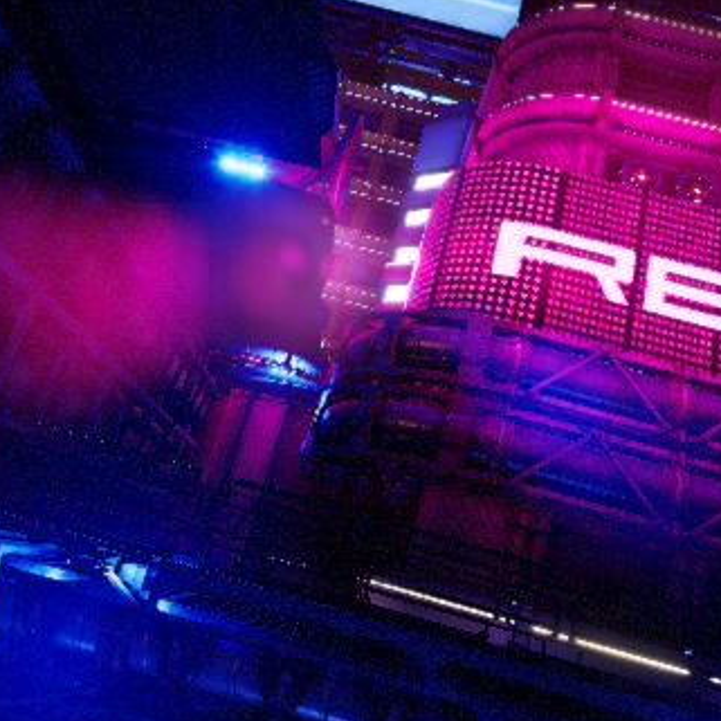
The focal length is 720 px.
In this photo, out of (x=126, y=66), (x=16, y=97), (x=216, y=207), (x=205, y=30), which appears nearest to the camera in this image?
(x=205, y=30)

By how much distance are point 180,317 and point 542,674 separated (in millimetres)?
14546

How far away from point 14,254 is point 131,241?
3.55 m

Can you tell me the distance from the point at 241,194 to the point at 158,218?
3331mm

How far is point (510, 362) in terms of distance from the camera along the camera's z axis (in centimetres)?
2145

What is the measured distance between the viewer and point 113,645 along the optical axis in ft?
38.9

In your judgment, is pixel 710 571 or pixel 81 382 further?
pixel 710 571

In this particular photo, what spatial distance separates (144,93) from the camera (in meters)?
10.8

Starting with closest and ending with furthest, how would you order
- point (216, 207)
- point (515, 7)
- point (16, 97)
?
point (16, 97) < point (216, 207) < point (515, 7)

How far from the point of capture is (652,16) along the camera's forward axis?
90.9 feet

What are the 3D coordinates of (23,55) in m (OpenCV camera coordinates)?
(-4.78, -4.37, 9.76)

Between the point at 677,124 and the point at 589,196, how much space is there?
558cm

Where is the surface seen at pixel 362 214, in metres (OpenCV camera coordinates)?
(0.21, -12.21, 57.45)

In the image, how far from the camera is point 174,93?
10579 millimetres

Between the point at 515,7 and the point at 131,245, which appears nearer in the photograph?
the point at 131,245

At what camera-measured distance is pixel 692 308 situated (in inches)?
929

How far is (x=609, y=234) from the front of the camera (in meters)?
24.2

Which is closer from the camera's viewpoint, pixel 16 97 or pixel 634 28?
pixel 16 97

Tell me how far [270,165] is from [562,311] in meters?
16.5

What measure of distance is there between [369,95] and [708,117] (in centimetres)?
3716

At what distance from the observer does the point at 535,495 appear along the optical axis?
20194 millimetres

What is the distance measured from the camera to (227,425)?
109ft

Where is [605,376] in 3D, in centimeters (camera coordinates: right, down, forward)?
(728, 32, 2150)
